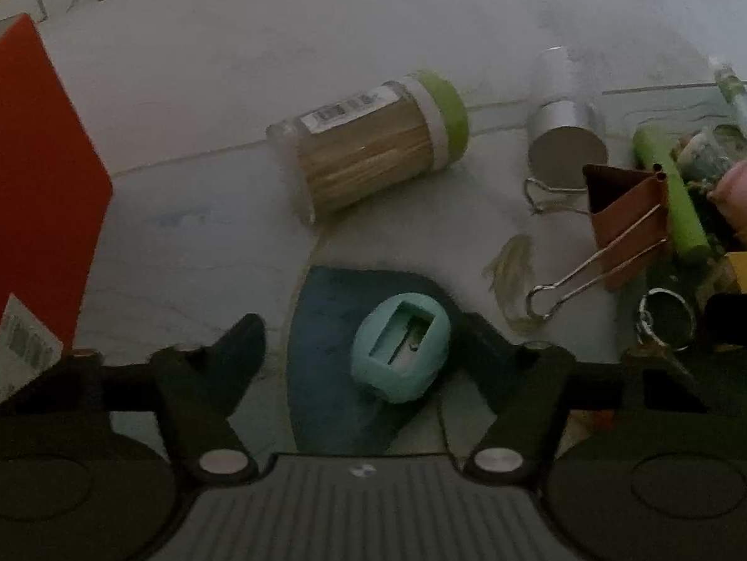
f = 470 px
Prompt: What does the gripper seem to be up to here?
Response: It seems to be lining up to grasp the mint-green pencil sharpener between its fingers.

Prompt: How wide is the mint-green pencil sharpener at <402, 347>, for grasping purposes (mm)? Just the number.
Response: 30

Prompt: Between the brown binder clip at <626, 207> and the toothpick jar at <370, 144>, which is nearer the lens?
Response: brown binder clip

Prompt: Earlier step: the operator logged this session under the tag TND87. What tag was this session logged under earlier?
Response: TND87

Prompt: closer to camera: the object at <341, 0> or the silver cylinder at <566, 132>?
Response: silver cylinder

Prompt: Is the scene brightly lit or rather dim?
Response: Rather dim, with a slightly grainy image

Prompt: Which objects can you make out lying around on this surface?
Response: Toothpick jar, sharpener, binder clip, silver cylinder, metal ring, red box, assorted clutter

